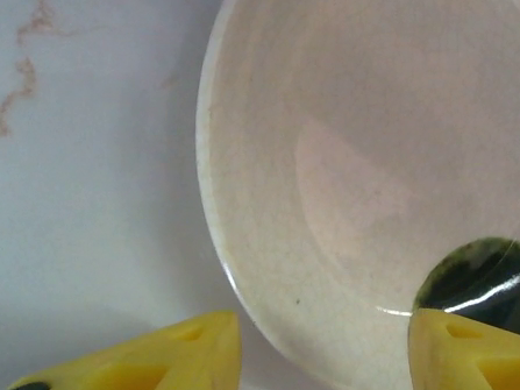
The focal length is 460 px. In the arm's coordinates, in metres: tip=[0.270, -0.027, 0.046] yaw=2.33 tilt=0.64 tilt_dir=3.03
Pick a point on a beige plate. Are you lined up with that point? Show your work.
Beige plate: pixel (410, 117)
Where the gripper would land if it went straight down: (284, 303)
Offset right in the picture ≈ 0.045 m
Offset up in the picture ≈ 0.046 m
Picture right, in the arm's axes = (cos(yaw), sin(yaw)) = (cos(2.33), sin(2.33)) = (-0.688, 0.725)
Picture up, in the arm's axes = (-sin(yaw), cos(yaw)) = (-0.725, -0.688)
Move = offset right × picture right + offset up × picture up = 0.045 × (-0.688, 0.725) + 0.046 × (-0.725, -0.688) = (-0.064, 0.001) m
New position = tip + move = (0.270, -0.027) + (-0.064, 0.001) = (0.206, -0.026) m
Length of the move = √((-0.064)² + 0.001²) = 0.064 m
Lined up (within 0.02 m)? 0.064 ≥ 0.02, so no
